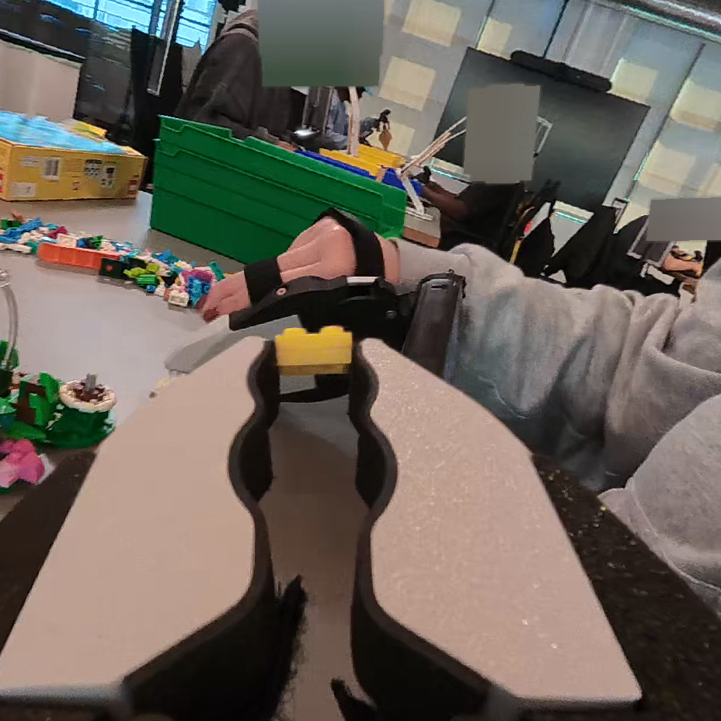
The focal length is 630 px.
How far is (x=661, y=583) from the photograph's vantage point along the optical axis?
3.03 inches

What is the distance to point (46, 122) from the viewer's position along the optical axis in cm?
84.0

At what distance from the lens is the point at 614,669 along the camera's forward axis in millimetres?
66

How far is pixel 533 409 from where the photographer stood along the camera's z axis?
43.1cm

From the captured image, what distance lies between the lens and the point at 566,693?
63 millimetres

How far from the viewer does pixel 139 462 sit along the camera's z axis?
0.09 meters

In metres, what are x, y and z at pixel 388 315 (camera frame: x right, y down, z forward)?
(0.013, -0.023, 0.360)

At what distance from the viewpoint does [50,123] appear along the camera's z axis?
854mm

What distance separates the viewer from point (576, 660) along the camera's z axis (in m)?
0.07

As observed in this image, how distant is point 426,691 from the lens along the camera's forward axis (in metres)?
0.07
